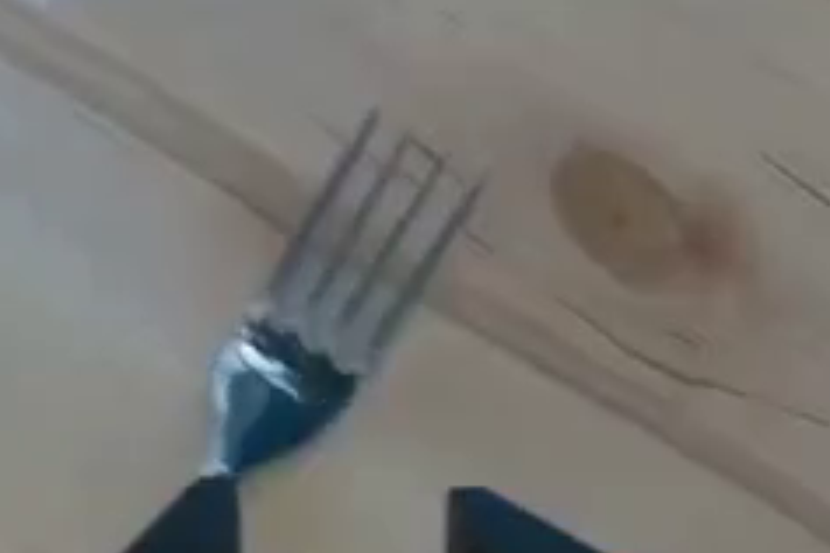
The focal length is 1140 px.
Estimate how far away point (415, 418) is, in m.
0.20
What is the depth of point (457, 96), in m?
0.19
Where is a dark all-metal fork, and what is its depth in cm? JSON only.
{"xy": [306, 348], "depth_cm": 20.3}
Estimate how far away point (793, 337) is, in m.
0.19
